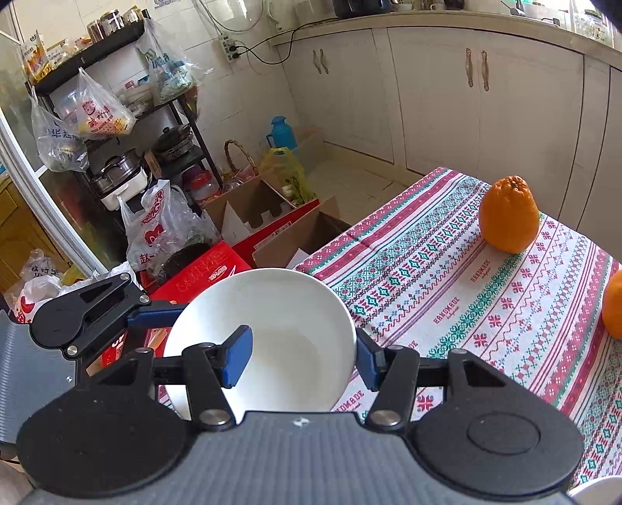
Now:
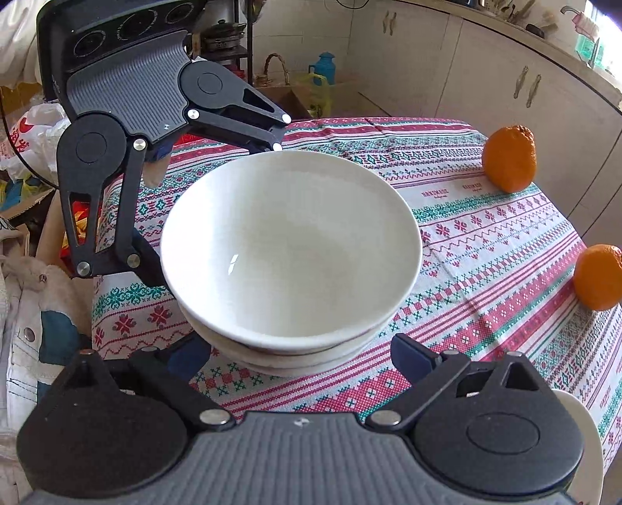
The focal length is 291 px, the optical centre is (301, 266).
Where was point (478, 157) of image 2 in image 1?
[475, 219]
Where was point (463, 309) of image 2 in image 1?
hidden
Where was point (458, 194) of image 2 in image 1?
[470, 294]
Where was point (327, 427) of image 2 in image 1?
on the gripper
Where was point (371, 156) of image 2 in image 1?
[370, 296]
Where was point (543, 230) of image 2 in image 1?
[562, 274]
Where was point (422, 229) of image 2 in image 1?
hidden
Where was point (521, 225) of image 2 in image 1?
[540, 288]
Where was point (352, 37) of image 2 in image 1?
[293, 89]
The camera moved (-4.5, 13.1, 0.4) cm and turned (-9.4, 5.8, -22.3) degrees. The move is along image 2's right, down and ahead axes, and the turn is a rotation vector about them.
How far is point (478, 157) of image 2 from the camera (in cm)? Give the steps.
Match in image 1: (475, 219)
Lens distortion: too large to triangulate
Depth by eye ≈ 35.8 cm
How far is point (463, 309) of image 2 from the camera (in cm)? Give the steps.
Match in image 1: hidden, so can't triangulate
Depth by eye ≈ 20.9 cm
